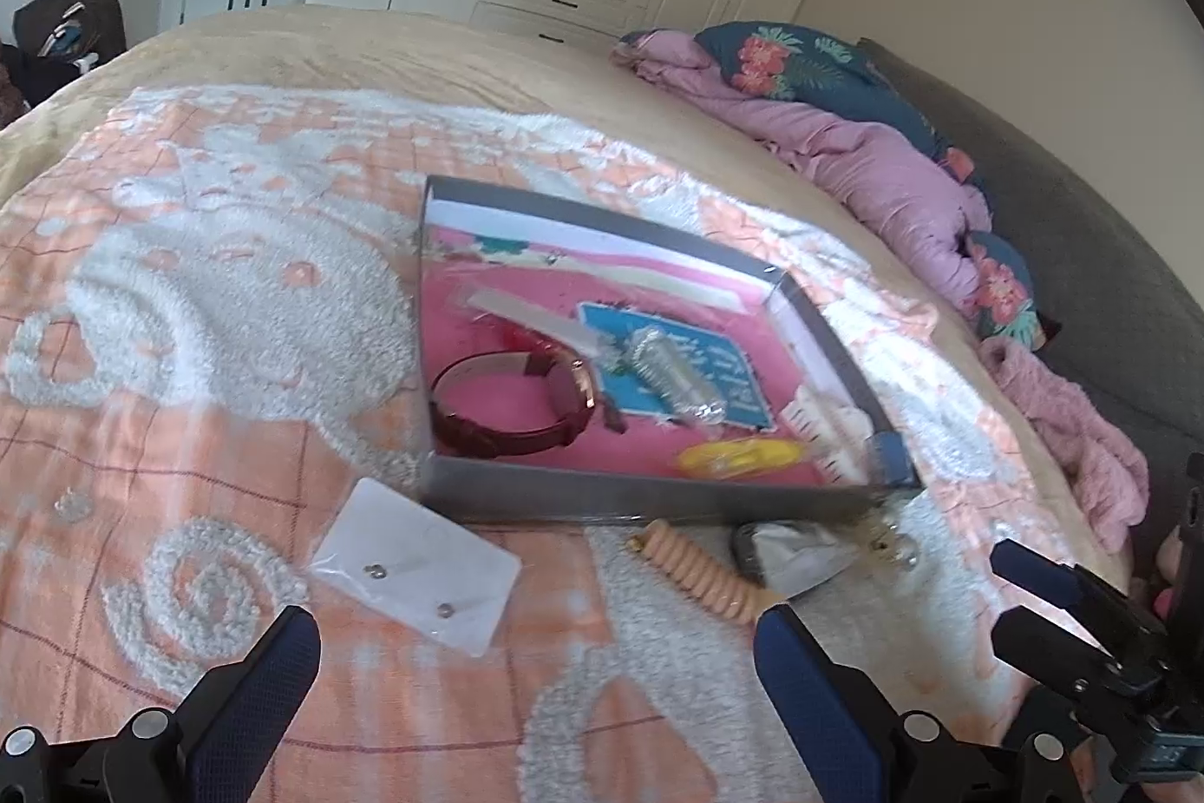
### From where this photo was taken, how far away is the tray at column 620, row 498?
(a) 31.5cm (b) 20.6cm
b

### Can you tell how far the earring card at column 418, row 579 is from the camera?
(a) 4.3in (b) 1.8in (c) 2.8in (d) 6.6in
d

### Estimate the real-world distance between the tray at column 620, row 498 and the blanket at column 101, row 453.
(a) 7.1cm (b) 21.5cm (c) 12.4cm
b

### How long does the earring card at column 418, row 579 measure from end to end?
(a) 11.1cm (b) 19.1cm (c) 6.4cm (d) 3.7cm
c

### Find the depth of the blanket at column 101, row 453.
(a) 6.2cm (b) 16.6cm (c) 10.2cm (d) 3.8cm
b

